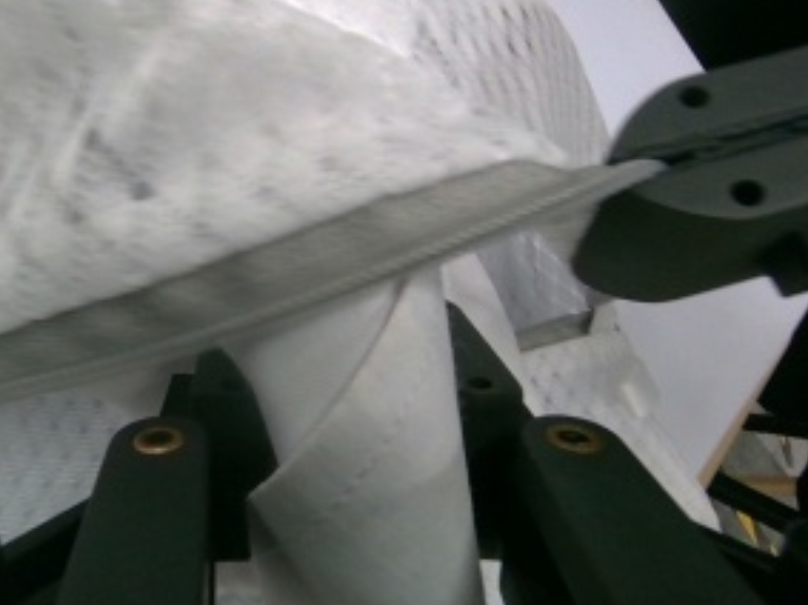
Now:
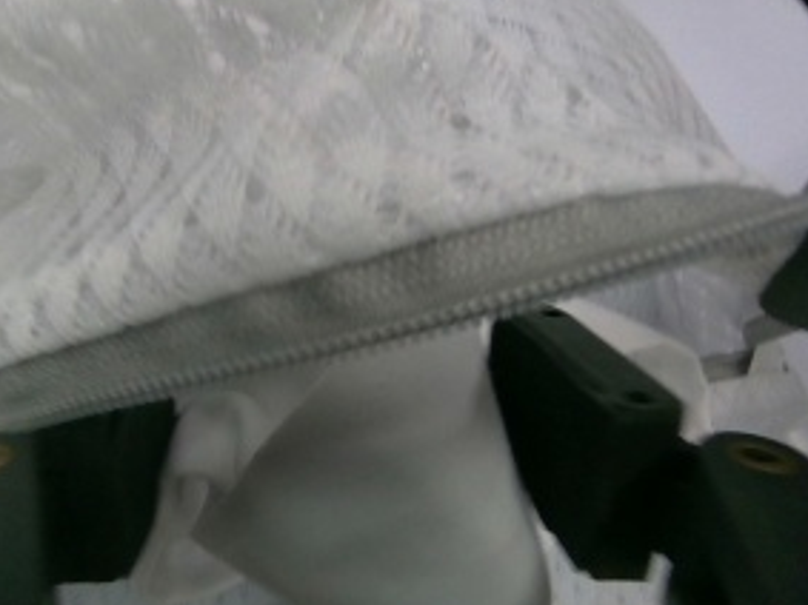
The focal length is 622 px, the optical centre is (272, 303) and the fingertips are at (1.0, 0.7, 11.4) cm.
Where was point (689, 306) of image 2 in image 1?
[543, 271]
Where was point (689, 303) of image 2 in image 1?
[543, 268]
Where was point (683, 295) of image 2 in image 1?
[539, 259]
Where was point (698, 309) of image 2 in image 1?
[550, 273]
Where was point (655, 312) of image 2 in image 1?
[514, 278]
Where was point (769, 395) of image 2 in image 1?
[605, 352]
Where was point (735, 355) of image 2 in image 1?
[580, 315]
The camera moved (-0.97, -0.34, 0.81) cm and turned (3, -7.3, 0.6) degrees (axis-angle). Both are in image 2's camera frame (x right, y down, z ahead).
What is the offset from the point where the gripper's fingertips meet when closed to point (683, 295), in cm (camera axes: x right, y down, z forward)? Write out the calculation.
Same point in image 1: (539, 259)
Lens distortion: small
With the camera's turn undone = (539, 259) rotated by (-3, 7.3, -0.6) degrees = (638, 286)
Disparity in x = 638 − 683 = -45 px
Pixels from centre = 638 − 272 = 366 px
Depth = (focal length × move right − pixels from centre × move ahead) / disparity = (622 × (-0.97) − 366 × 0.81) / (-45) = (-603.34 − 296.46) / (-45) = -899.8 / (-45) = 20.0 cm
Right of the camera ≈ 13.4 cm
Down from the camera ≈ -0.3 cm
From the fingertips = (right, down, depth) − fingertips = (13.4, -0.3, 20.0) − (1.0, 0.7, 11.4) = (12.4, -1.0, 8.6) cm
Would the fingertips close on that exact spot? no
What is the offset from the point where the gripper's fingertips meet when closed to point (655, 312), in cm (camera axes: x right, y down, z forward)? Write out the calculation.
Same point in image 1: (514, 278)
Lens distortion: small
With the camera's turn undone = (514, 278) rotated by (-3, 7.3, -0.6) degrees = (610, 307)
Disparity in x = 610 − 655 = -45 px
Pixels from centre = 610 − 272 = 338 px
Depth = (focal length × move right − pixels from centre × move ahead) / disparity = (622 × (-0.97) − 338 × 0.81) / (-45) = (-603.34 − 273.78) / (-45) = -877.12 / (-45) = 19.5 cm
Right of the camera = (x − centre x) × depth / focal length = (655 − 272) × 19.5 / 622 = 12.0 cm
Down from the camera = (y − centre y) × depth / focal length = (312 − 303) × 19.5 / 622 = 0.3 cm
From the fingertips = (right, down, depth) − fingertips = (12.0, 0.3, 19.5) − (1.0, 0.7, 11.4) = (11.0, -0.4, 8.1) cm
Would the fingertips close on that exact spot? no
